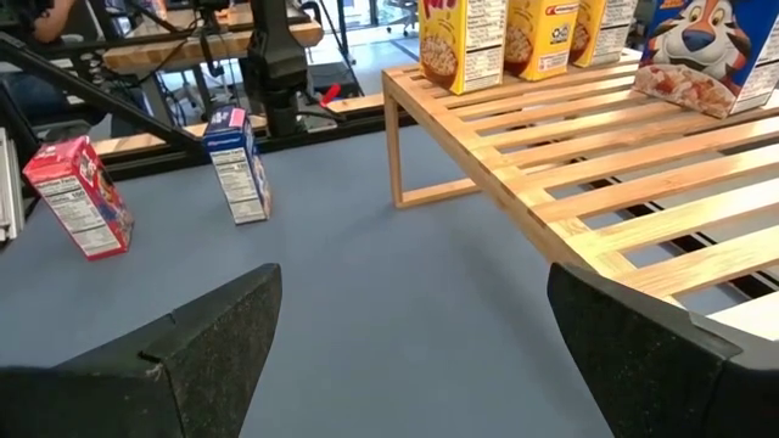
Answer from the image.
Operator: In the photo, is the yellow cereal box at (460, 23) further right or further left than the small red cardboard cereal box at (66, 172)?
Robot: Right
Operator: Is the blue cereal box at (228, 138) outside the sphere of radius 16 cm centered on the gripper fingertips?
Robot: Yes
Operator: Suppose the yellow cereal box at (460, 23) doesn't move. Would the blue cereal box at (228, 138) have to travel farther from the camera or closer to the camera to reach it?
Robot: Closer
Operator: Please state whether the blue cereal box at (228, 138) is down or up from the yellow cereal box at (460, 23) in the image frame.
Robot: Down
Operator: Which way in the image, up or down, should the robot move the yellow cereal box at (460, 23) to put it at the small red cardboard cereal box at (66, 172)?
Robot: Down
